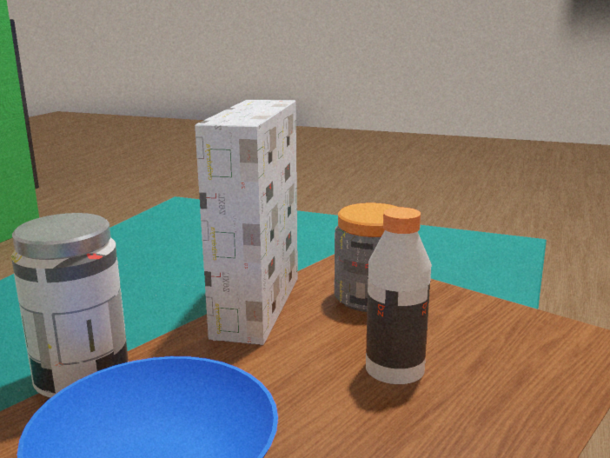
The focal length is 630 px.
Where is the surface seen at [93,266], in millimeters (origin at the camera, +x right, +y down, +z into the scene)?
(-165, 29, 487)

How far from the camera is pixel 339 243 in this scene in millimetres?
660

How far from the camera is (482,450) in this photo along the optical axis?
18.07 inches

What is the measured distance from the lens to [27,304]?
48.9cm

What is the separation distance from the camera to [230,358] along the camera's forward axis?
0.580 meters

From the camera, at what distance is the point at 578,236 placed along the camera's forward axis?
273.1cm

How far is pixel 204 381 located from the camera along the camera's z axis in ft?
1.616

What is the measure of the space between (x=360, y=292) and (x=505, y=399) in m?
0.189

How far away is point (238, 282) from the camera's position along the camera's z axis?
23.04 inches

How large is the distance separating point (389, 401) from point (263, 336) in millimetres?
143

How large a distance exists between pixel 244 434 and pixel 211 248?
0.187 meters

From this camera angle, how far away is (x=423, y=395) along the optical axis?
524mm

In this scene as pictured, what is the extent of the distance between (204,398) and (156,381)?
41 millimetres

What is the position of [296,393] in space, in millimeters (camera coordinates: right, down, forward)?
(-7, 137, 527)

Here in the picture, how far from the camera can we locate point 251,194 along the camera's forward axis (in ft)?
1.818

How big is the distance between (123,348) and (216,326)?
0.098 metres

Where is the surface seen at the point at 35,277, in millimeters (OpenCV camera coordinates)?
(-205, 37, 476)
